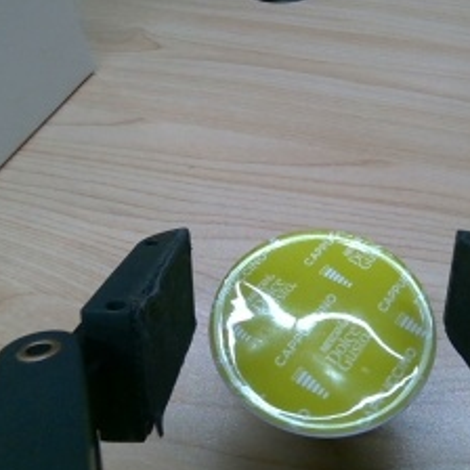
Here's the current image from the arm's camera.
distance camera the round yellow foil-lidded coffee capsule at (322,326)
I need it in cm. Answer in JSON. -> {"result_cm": 9.1}
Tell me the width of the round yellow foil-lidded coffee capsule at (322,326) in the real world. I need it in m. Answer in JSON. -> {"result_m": 0.044}
